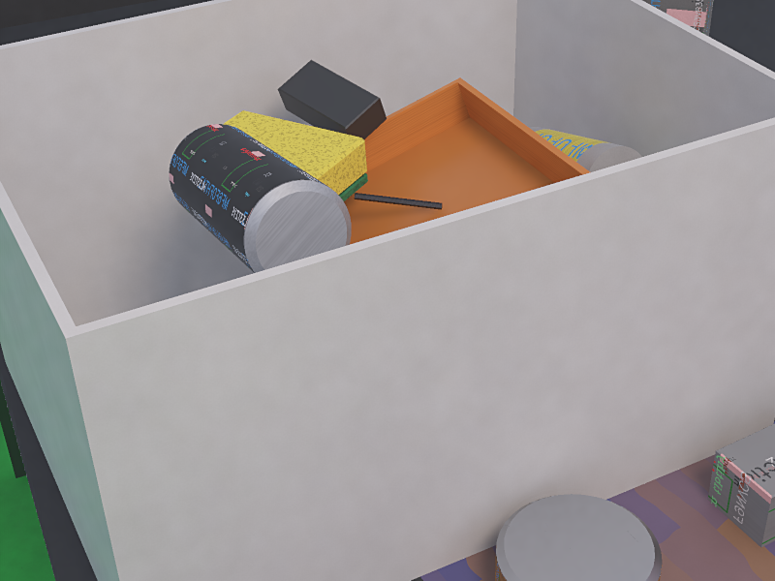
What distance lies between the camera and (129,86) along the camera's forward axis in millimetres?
773

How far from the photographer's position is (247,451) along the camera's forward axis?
0.569 metres

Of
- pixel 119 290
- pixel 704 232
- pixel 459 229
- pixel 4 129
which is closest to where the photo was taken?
pixel 459 229

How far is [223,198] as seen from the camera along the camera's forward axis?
23.38 inches

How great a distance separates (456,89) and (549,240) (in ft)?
0.703

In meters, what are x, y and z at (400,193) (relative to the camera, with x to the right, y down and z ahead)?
(0.008, -0.058, 0.745)

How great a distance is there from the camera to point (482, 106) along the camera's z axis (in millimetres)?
749

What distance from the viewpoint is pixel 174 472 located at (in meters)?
0.555

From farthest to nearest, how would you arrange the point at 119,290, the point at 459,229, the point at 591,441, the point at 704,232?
the point at 119,290 → the point at 591,441 → the point at 704,232 → the point at 459,229

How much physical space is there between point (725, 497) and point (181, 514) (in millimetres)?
312

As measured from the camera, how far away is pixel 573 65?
834 mm

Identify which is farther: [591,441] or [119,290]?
[119,290]

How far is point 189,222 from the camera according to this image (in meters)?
0.844

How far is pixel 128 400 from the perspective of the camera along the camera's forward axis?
0.522 m

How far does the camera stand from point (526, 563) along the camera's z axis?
0.634 meters

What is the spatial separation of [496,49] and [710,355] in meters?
0.303

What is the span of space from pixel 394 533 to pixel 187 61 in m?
0.329

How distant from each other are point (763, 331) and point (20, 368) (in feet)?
1.417

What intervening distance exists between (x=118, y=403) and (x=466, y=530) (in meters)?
0.232

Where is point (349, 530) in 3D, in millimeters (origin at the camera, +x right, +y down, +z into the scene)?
(-19, 121, 629)

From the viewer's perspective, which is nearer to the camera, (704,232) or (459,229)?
(459,229)

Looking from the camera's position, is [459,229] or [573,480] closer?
[459,229]

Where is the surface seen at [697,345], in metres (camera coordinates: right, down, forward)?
(0.170, 0.030, 0.684)
